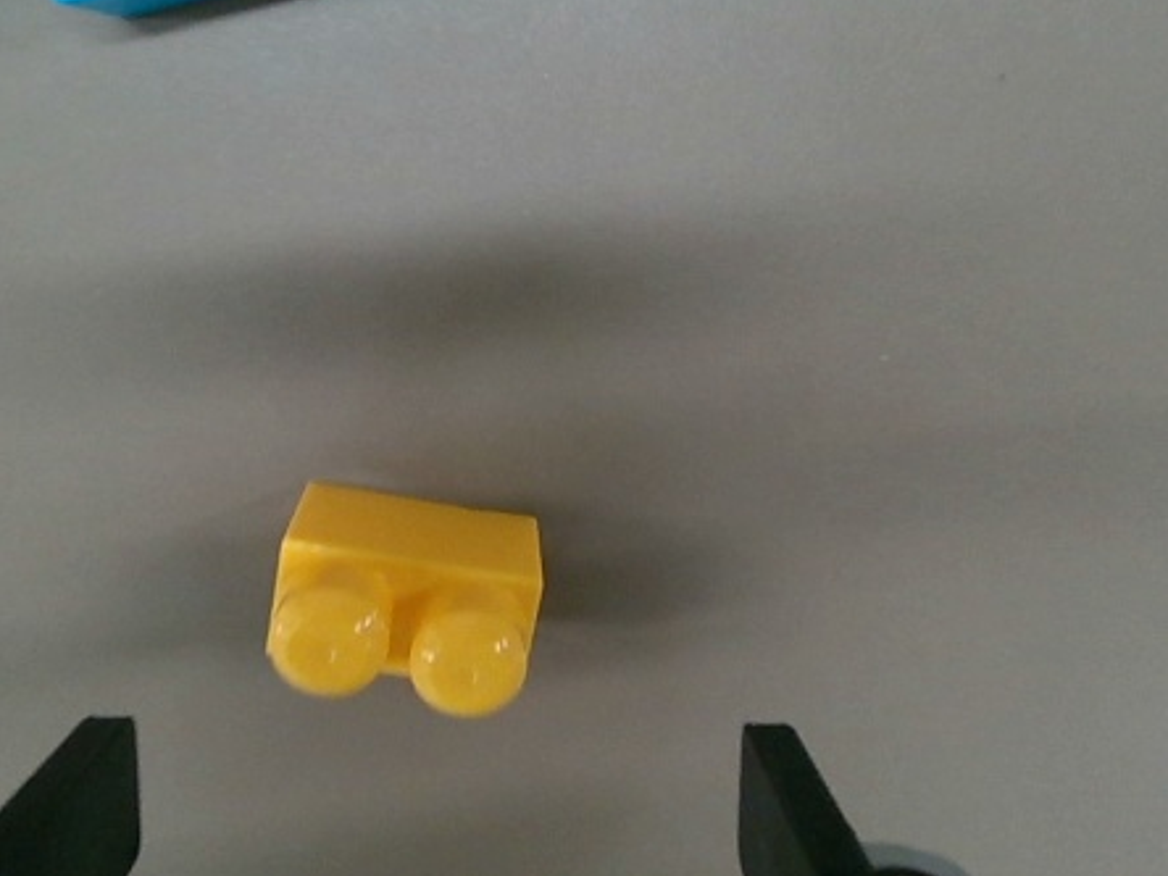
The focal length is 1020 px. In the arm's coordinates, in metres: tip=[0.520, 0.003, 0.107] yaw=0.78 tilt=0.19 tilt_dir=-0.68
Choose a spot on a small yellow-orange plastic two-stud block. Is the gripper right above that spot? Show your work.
Small yellow-orange plastic two-stud block: at (398, 585)
Going straight down, the gripper lands at: (459, 476)
Gap right in the image ≈ -0.014 m
Gap up in the image ≈ -0.011 m
Image right, in the arm's axes = (cos(yaw), sin(yaw)) = (cos(0.78), sin(0.78)) = (0.711, 0.703)
Image up, in the arm's axes = (-sin(yaw), cos(yaw)) = (-0.703, 0.711)
Move = gap right · image right + gap up · image up = -0.014 · (0.711, 0.703) + (-0.011) · (-0.703, 0.711) = (-0.002, -0.018) m
New position = tip + move = (0.520, 0.003) + (-0.002, -0.018) = (0.518, -0.015) m
Distance to move = √((-0.002)² + (-0.018)²) = 0.018 m
Lined up (within 0.02 m)? 0.018 < 0.02, so yes
